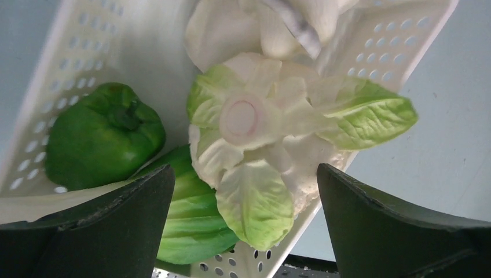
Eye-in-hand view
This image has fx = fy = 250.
From the hand's current position, the perforated basket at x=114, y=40 is to the left.
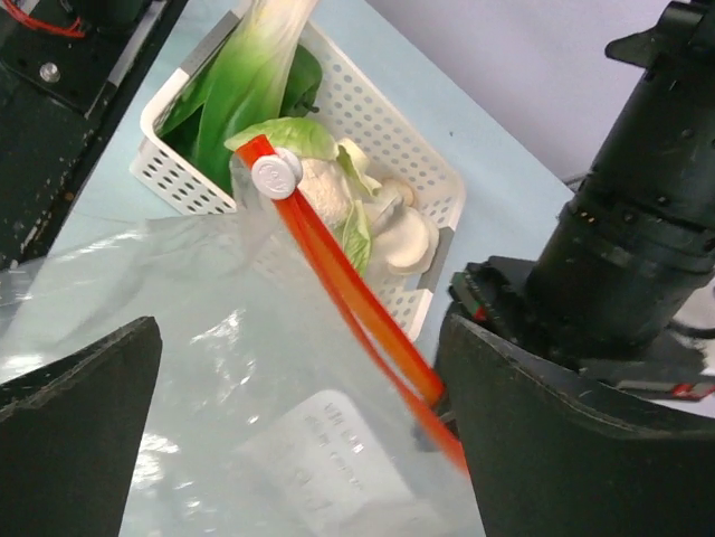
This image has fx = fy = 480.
From the hand's current position, the basket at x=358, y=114 is to the right.
